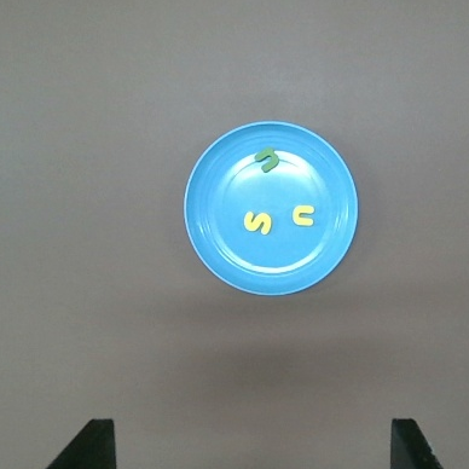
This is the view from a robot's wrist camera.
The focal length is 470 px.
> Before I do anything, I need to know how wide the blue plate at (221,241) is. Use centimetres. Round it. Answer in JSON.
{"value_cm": 20}
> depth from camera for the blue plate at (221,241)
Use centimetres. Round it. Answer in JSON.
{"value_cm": 56}
